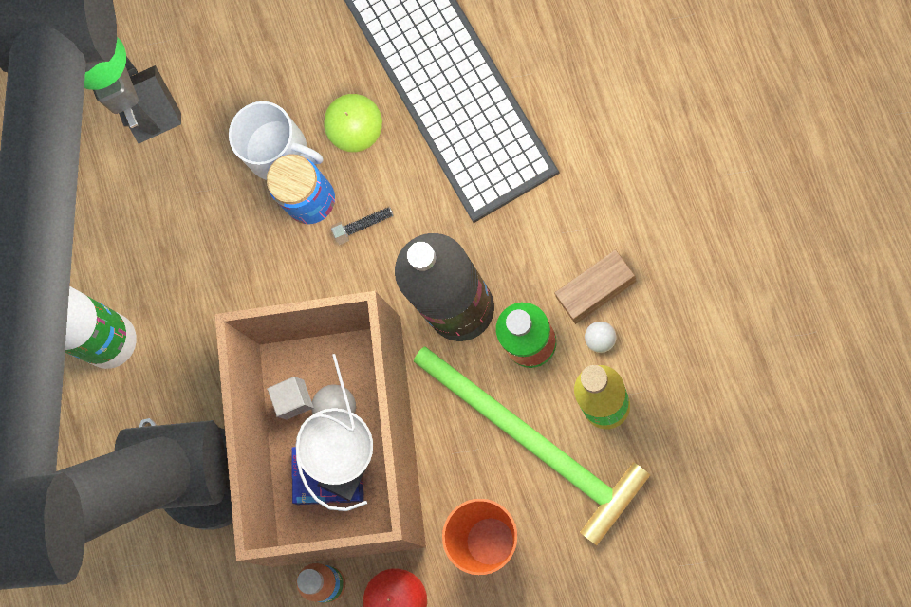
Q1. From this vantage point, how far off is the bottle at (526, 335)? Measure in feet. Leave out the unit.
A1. 6.8

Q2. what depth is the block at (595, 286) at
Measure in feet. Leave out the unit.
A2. 7.1

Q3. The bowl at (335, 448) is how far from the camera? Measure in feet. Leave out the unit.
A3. 7.0

